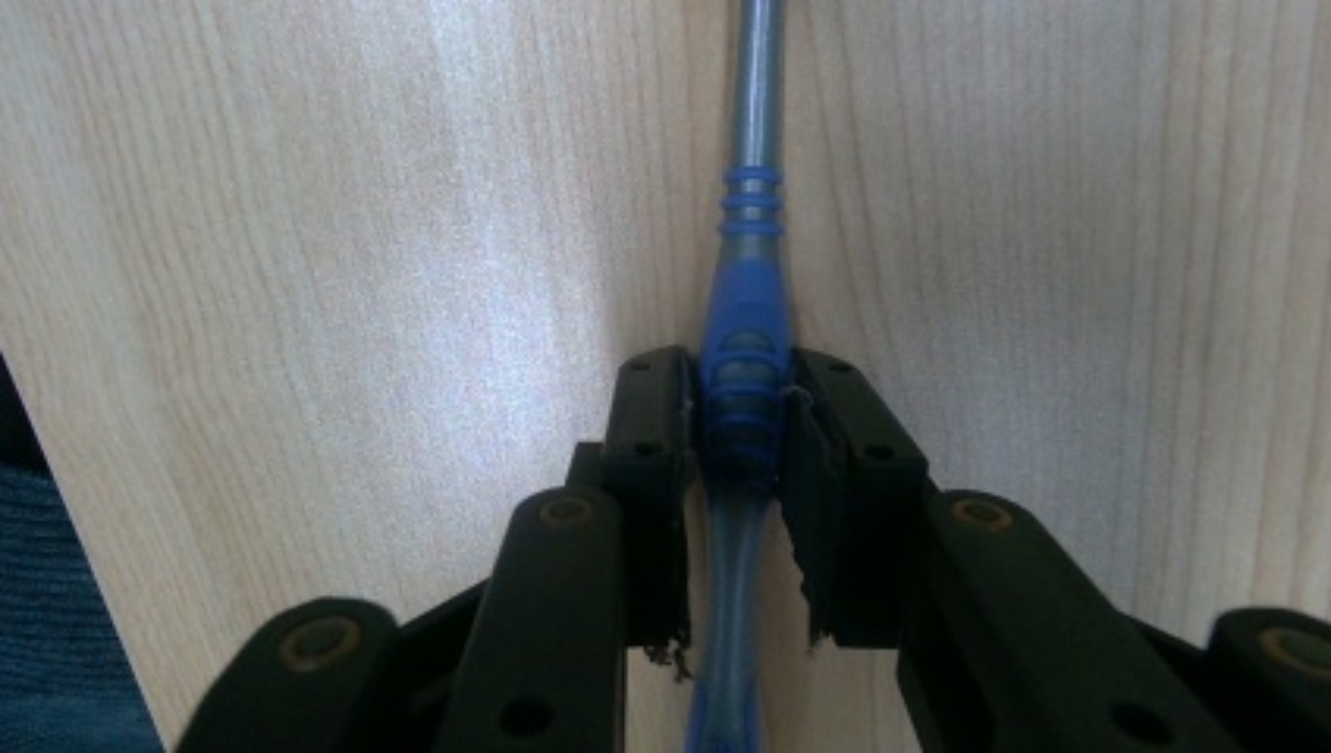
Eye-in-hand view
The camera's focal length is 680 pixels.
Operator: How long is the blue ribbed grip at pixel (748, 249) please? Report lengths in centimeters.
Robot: 4.4
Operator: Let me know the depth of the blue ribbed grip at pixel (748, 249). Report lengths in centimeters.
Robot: 9.5
